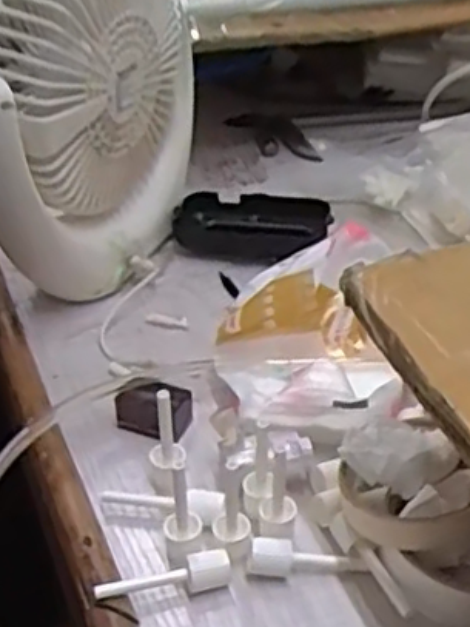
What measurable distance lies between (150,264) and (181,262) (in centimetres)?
2.8

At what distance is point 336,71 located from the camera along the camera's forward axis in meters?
0.86

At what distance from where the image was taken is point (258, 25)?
0.68 metres

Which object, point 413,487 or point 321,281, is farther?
point 321,281

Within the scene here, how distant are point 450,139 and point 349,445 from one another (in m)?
0.31

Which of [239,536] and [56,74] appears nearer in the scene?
[239,536]

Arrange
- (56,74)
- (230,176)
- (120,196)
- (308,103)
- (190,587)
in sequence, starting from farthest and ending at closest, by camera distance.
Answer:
1. (308,103)
2. (230,176)
3. (120,196)
4. (56,74)
5. (190,587)

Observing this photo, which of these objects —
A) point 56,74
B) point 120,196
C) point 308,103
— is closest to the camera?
point 56,74

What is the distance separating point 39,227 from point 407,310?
0.28m

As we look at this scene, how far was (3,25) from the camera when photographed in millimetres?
505

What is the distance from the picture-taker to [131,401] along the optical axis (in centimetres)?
50.9

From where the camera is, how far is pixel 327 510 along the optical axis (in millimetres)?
455

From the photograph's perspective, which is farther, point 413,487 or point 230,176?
point 230,176

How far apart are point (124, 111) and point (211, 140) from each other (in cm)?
20.2

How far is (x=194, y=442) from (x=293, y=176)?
1.046ft

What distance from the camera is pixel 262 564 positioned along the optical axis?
0.43 metres

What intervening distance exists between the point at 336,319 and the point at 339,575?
6.79 inches

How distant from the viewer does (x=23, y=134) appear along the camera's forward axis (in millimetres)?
522

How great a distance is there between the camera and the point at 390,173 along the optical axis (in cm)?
66.4

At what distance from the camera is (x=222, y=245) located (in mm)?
657

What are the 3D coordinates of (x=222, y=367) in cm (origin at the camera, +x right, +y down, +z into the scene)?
(-0.7, 3.2, 53.1)

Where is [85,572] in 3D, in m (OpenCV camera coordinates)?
(-0.074, 0.127, 0.435)

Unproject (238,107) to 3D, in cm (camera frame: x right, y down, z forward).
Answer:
(0.4, -18.1, 81.8)
